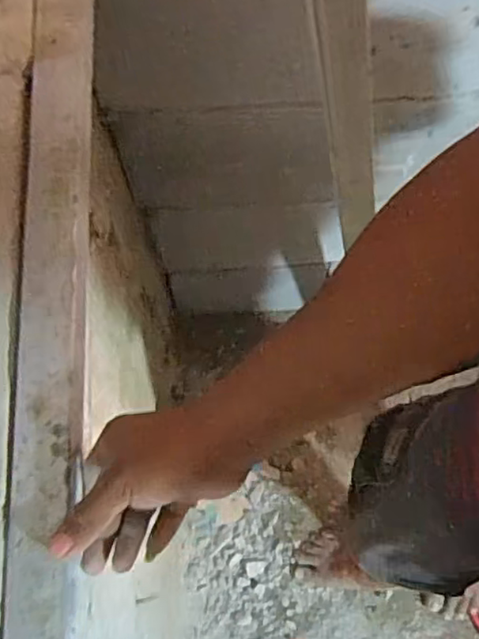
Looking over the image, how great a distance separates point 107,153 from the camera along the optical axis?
0.748 meters

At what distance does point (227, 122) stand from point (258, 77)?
0.229 ft

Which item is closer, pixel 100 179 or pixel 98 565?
pixel 98 565

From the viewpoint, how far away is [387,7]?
62.0 centimetres

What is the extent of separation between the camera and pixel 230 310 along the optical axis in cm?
131.2

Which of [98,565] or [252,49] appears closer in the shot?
[98,565]

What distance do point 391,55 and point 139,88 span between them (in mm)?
265

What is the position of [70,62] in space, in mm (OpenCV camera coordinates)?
(-126, -189, 497)

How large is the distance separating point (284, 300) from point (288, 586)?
1.794 ft

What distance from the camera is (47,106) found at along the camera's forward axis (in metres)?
0.487

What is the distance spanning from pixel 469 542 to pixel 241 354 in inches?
29.68

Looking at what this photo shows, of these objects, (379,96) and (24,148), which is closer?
(24,148)

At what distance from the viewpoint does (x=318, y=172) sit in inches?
34.03

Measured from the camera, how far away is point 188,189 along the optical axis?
868mm

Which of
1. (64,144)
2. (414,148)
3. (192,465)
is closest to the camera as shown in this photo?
(192,465)

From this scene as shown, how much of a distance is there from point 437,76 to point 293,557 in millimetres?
843

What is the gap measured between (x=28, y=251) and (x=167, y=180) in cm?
42.7

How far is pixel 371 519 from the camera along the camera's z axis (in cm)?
65.9

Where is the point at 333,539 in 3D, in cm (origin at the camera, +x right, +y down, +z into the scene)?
(17.8, 41.9, 116.8)

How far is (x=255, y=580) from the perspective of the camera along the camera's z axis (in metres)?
1.145

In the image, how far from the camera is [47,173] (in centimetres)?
46.6

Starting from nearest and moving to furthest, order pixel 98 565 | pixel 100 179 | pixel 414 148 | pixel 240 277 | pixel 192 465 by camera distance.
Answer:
pixel 192 465, pixel 98 565, pixel 100 179, pixel 414 148, pixel 240 277

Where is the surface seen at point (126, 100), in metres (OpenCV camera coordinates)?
(-0.122, -0.236, 0.723)
